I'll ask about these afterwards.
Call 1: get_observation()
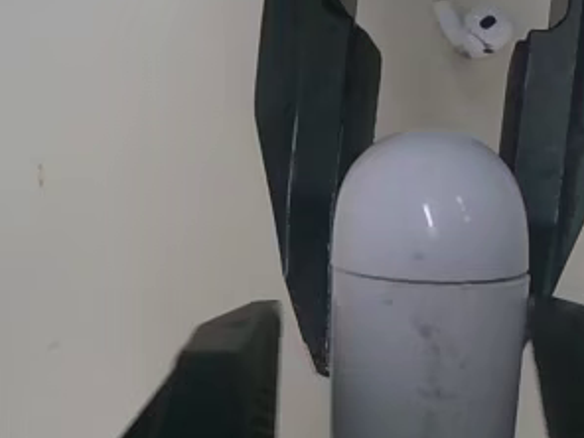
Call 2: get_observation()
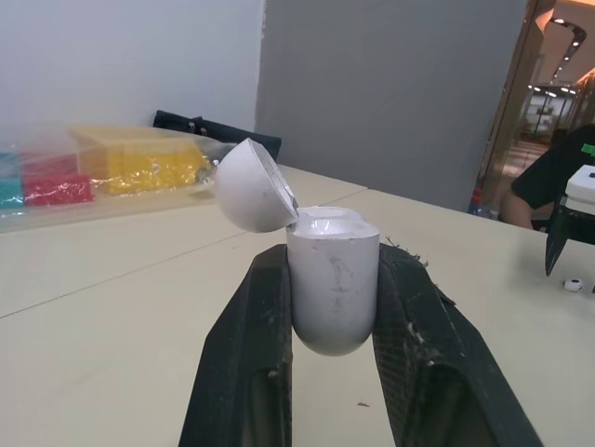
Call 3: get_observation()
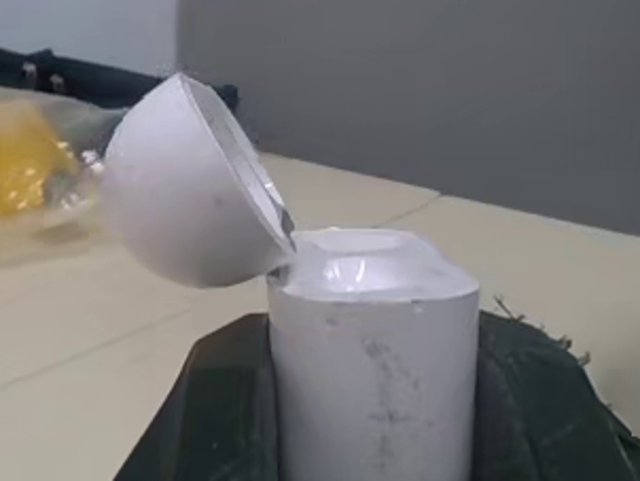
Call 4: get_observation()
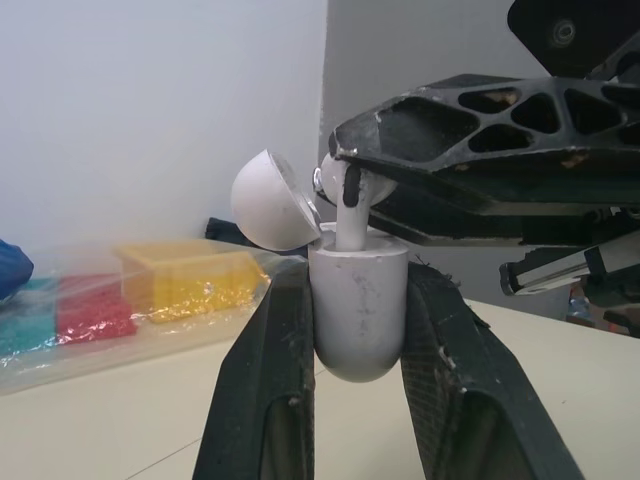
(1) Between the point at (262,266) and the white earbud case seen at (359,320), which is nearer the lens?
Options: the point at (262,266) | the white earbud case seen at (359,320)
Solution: the white earbud case seen at (359,320)
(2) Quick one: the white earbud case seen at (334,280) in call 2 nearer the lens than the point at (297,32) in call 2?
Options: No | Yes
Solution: Yes
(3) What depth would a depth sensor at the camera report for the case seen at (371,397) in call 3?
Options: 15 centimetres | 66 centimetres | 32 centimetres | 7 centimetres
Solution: 7 centimetres
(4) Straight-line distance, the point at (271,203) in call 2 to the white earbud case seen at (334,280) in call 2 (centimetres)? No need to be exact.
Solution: 2 centimetres.
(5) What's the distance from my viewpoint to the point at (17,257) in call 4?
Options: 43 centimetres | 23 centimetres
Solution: 43 centimetres
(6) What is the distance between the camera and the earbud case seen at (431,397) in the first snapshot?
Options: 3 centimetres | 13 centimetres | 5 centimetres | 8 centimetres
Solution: 8 centimetres
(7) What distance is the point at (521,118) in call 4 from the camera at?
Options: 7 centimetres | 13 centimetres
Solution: 7 centimetres
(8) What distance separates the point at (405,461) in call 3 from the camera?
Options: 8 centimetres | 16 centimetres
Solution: 8 centimetres
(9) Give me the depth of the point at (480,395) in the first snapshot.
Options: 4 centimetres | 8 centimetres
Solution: 8 centimetres
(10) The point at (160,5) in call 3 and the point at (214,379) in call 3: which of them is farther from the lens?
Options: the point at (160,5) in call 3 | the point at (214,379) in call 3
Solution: the point at (160,5) in call 3
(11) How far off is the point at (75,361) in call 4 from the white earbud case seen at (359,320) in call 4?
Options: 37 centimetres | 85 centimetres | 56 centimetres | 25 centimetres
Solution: 37 centimetres
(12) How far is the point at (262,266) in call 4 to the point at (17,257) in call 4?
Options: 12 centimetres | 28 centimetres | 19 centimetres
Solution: 28 centimetres
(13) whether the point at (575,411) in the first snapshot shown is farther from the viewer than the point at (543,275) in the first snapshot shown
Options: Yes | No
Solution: No
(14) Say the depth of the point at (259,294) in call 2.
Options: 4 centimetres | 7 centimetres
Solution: 7 centimetres
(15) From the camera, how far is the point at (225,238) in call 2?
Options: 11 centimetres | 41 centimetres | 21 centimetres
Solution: 41 centimetres
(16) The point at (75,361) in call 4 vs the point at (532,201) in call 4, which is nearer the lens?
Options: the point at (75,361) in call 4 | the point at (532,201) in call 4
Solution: the point at (532,201) in call 4
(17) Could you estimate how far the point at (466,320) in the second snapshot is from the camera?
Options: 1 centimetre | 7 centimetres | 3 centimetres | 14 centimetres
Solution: 7 centimetres
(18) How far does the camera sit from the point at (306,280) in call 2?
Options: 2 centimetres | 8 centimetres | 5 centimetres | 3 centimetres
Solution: 8 centimetres
